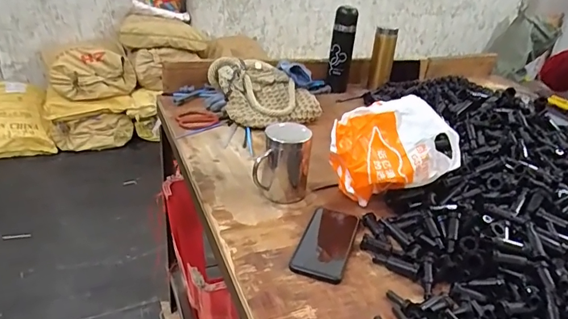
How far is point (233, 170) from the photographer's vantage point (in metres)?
0.843

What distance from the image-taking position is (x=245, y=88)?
3.448 feet

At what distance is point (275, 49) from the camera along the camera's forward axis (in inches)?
109.91

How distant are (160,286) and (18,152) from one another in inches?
45.54

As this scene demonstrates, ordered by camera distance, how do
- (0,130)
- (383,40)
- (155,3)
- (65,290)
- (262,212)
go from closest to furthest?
(262,212) < (383,40) < (65,290) < (0,130) < (155,3)

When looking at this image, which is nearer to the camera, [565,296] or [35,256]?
[565,296]

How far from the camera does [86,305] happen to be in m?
1.417

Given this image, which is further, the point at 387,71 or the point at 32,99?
the point at 32,99

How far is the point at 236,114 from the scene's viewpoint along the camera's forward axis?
0.992m

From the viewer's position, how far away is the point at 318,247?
0.809 meters

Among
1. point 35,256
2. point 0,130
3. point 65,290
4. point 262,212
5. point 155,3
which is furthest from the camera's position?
point 155,3

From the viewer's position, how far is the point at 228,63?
102.3 cm

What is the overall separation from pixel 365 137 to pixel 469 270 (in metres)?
0.246

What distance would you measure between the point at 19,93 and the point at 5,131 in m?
0.252

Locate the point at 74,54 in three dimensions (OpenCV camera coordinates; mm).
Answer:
(-966, -482, 2043)

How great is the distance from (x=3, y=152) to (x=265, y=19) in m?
1.503

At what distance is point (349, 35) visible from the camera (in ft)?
3.838

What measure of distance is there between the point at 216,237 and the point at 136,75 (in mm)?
1742

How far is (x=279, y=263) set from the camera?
2.037 feet

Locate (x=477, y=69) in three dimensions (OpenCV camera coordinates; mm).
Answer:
(622, -290, 1427)

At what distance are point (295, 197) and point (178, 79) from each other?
526 mm

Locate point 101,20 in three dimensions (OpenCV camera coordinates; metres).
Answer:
(-1.057, -0.807, 2.569)

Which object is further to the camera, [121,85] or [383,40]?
[121,85]
